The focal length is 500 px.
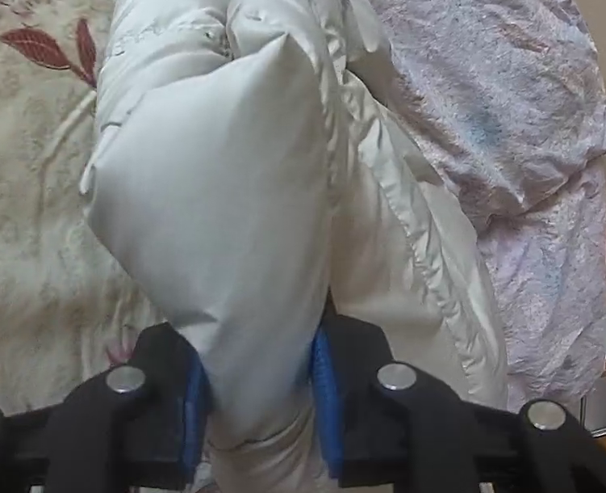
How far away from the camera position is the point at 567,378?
2.589 ft

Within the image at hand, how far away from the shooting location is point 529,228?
2.062 ft

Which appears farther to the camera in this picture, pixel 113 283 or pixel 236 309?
pixel 113 283

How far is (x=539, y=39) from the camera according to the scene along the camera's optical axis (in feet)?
1.532

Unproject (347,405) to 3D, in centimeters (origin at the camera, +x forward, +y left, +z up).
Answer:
(8.0, -0.8, -2.7)

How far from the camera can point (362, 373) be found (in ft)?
0.288

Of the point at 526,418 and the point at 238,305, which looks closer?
the point at 526,418

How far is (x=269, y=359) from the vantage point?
98mm

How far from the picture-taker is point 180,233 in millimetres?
90

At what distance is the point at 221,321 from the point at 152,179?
3.0 centimetres

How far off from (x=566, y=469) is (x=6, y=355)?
5.22 inches

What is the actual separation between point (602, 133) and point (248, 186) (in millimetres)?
664

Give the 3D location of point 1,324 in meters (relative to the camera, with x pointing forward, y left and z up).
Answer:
(0.118, 0.082, -0.025)

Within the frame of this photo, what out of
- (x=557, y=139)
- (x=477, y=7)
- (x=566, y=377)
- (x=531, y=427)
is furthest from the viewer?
(x=566, y=377)

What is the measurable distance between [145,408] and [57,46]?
5.47 inches

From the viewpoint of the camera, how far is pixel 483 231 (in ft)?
2.043

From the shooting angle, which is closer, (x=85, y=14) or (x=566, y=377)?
(x=85, y=14)

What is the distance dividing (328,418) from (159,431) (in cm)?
2.7

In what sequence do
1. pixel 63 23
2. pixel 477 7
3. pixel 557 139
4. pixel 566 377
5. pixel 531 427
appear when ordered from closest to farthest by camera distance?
pixel 531 427 < pixel 63 23 < pixel 477 7 < pixel 557 139 < pixel 566 377

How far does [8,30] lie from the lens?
0.131 metres

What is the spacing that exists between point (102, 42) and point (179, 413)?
0.528 feet

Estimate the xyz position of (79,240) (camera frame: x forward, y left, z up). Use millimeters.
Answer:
(152, 74, 0)

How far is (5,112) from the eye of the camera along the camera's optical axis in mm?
129
